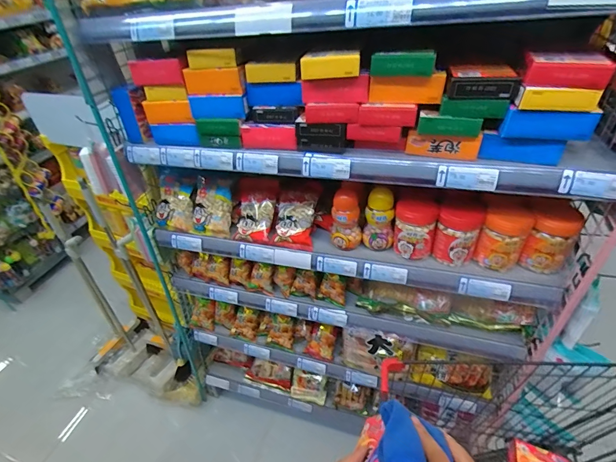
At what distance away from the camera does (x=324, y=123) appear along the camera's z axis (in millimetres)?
636

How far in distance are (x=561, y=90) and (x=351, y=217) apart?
0.404 metres

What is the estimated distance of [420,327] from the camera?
917 millimetres

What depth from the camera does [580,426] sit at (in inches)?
35.70

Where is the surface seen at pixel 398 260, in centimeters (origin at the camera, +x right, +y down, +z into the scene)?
(20.1, 6.6, 80.4)

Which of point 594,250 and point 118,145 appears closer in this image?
point 594,250

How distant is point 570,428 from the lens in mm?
917

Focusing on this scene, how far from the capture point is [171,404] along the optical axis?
154.0 cm

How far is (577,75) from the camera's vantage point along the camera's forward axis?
1.644ft

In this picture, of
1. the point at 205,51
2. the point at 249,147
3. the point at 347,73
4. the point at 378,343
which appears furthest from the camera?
the point at 378,343

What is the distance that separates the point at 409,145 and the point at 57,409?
6.946 ft

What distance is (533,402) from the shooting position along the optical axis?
0.853 metres

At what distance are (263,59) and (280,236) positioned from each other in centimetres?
39.6

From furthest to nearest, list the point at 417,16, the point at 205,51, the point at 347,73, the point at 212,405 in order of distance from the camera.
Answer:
the point at 212,405
the point at 205,51
the point at 347,73
the point at 417,16

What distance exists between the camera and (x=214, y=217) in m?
0.896

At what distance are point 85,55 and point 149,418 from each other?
5.079 ft

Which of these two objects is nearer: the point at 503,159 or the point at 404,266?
the point at 503,159

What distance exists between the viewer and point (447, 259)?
776 mm

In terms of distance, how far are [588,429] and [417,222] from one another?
698 millimetres

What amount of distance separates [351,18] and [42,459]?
7.354ft

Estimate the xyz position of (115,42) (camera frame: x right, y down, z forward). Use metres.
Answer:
(-0.441, -0.430, 0.764)

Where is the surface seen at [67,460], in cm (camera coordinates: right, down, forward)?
(-114.6, 108.9, 157.5)
